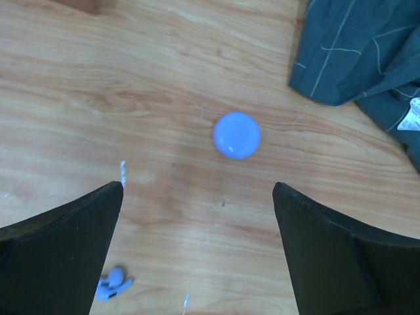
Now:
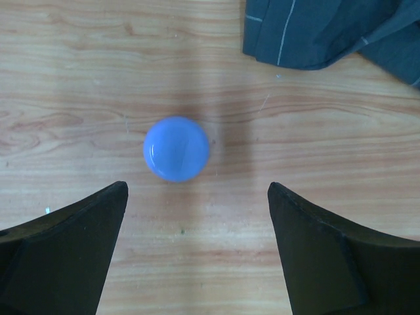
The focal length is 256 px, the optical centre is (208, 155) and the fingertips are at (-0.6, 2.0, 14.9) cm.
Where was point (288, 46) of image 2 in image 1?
[319, 86]
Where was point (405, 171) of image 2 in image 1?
[381, 191]
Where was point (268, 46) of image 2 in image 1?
[307, 84]
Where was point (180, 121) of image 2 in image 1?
[244, 116]
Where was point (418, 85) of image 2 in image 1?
[391, 131]
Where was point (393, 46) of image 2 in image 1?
[378, 102]
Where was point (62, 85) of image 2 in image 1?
[164, 74]
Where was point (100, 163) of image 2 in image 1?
[175, 135]
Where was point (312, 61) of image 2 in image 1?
[331, 99]
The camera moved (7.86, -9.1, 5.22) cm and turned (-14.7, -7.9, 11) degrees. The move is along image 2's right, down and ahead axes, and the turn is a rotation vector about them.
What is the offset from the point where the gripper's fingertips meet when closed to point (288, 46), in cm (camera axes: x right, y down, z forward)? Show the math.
In image 1: (319, 86)
Lens distortion: small
With the camera's turn undone = (319, 86) rotated by (14.7, 7.9, -11) degrees = (356, -29)
Shift in y = -29 - 46 = -75 px
Pixels from centre = -29 - 155 = -184 px
Depth = (focal length · move down - pixels from centre · move ahead) / shift = (256 · (-9.1) - (-184) · 5.22) / (-75) = (-2329.6 - (-960.48)) / (-75) = -1369.12 / (-75) = 18.3 cm
Right of the camera = (x - centre x) · depth / focal length = (288 - 208) · 18.3 / 256 = 5.7 cm
Down from the camera = (y - centre y) · depth / focal length = (46 - 155) · 18.3 / 256 = -7.8 cm
Offset = (right, down, depth) - fingertips = (5.7, -7.8, 18.3) - (-0.6, 2.0, 14.9) = (6.3, -9.8, 3.4) cm
If I closed now, would that point be between the fingertips? no
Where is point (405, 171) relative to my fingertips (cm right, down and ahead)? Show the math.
In image 1: (381, 191)
Lens distortion: small
With the camera's turn undone = (381, 191) rotated by (14.7, 7.9, -11) degrees = (439, 84)
Shift in y = 84 - 171 = -87 px
Pixels from centre = 84 - 155 = -71 px
Depth = (focal length · move down - pixels from centre · move ahead) / shift = (256 · (-9.1) - (-71) · 5.22) / (-87) = (-2329.6 - (-370.62)) / (-87) = -1958.98 / (-87) = 22.5 cm
Right of the camera ≈ 17.6 cm
Down from the camera ≈ 1.4 cm
Offset = (right, down, depth) - fingertips = (17.6, 1.4, 22.5) - (-0.6, 2.0, 14.9) = (18.2, -0.6, 7.6) cm
If I closed now, would that point be between the fingertips? no
